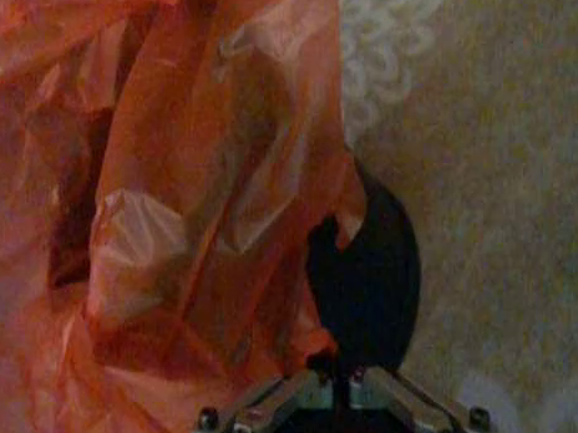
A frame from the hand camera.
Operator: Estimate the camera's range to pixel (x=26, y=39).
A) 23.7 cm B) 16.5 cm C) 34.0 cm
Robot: A)
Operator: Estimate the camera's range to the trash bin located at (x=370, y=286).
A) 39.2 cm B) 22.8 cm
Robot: A)
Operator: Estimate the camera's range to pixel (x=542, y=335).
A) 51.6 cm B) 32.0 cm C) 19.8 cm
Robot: B)
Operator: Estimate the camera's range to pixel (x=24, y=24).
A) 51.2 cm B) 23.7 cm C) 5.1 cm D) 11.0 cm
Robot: B)
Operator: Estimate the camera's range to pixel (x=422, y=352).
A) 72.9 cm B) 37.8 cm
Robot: B)
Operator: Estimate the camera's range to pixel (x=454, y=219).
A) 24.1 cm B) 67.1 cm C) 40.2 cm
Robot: C)
